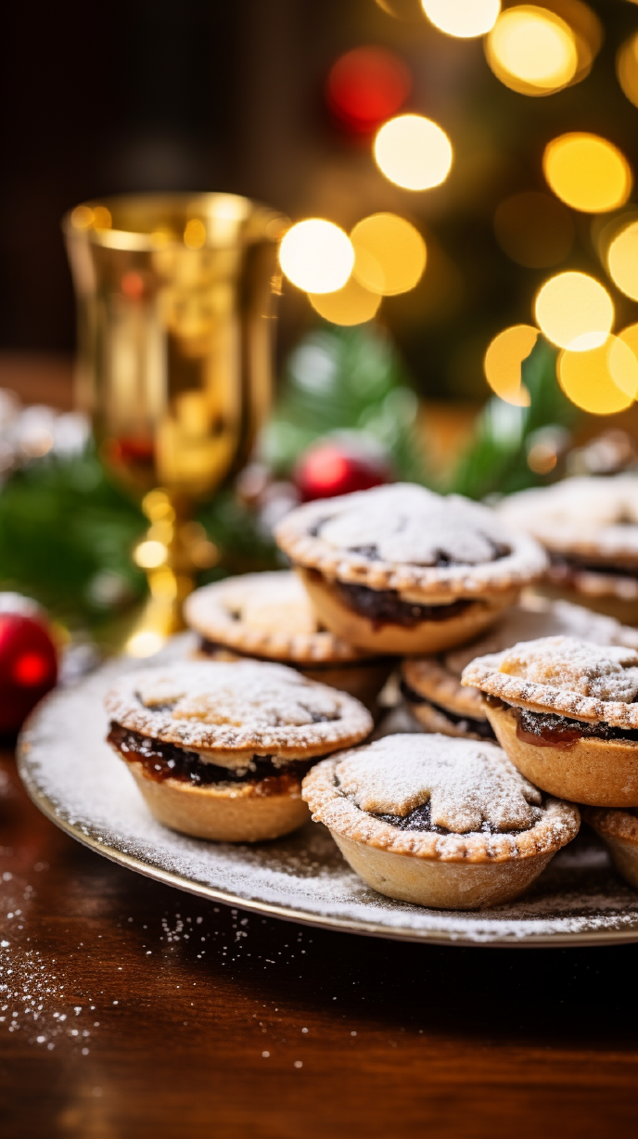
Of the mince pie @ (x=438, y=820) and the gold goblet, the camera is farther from the gold goblet.
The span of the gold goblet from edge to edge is 7.1 cm.
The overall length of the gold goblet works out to 17.3 cm.
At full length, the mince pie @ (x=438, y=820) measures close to 6.7 cm.
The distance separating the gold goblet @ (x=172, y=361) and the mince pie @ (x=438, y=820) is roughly 26.2 cm.
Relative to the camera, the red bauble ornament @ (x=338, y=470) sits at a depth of 66.4 cm.
